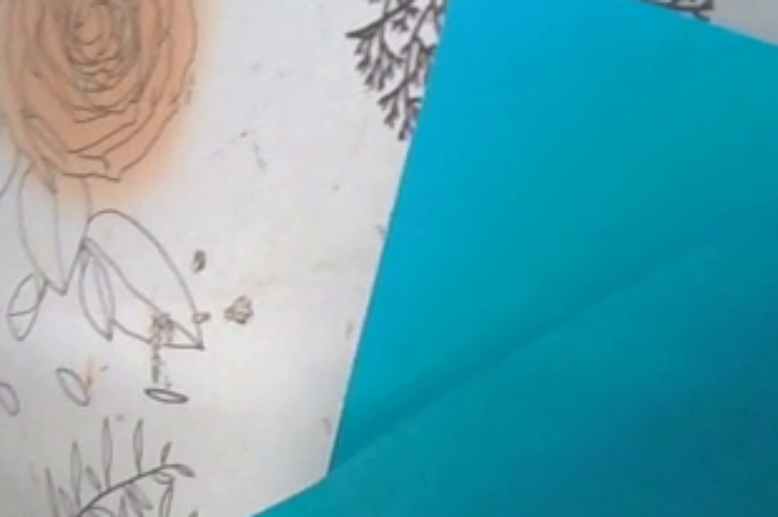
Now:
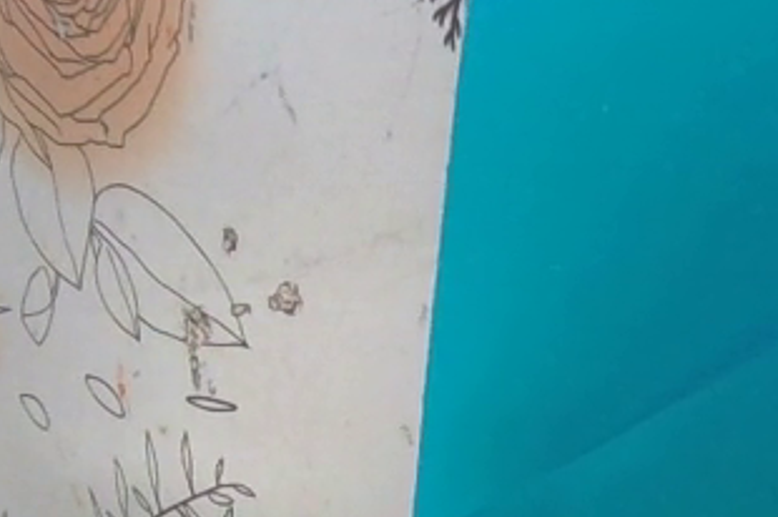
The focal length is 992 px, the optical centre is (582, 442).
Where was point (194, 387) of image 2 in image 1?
[152, 381]
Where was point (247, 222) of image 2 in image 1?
[215, 247]
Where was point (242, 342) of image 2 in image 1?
[198, 345]
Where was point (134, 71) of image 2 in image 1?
[137, 121]
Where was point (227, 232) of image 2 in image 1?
[198, 254]
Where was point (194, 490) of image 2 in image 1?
[141, 470]
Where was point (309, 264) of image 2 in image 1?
[262, 284]
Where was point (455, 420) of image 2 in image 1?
[365, 413]
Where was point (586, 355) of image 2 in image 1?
[469, 364]
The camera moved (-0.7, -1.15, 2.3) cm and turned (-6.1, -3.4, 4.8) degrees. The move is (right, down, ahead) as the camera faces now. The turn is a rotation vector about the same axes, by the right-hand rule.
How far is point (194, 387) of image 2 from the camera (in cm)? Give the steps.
Match in image 1: (152, 381)
Lens distortion: small
Corrected for the turn = (152, 381) rotated by (6.1, 3.4, -4.8) degrees = (208, 310)
Parallax in y = 310 − 387 = -77 px
Pixels from centre = 310 − 442 = -132 px
Depth = (focal length × move down − pixels from centre × move ahead) / parallax = (992 × (-1.15) − (-132) × 2.3) / (-77) = (-1140.8 − (-303.6)) / (-77) = -837.2 / (-77) = 10.9 cm
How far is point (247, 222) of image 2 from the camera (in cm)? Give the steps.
Match in image 1: (215, 247)
Lens distortion: small
Corrected for the turn = (215, 247) rotated by (6.1, 3.4, -4.8) degrees = (253, 169)
Parallax in y = 169 − 222 = -53 px
Pixels from centre = 169 − 442 = -273 px
Depth = (focal length × move down − pixels from centre × move ahead) / parallax = (992 × (-1.15) − (-273) × 2.3) / (-53) = (-1140.8 − (-627.9)) / (-53) = -512.9 / (-53) = 9.7 cm
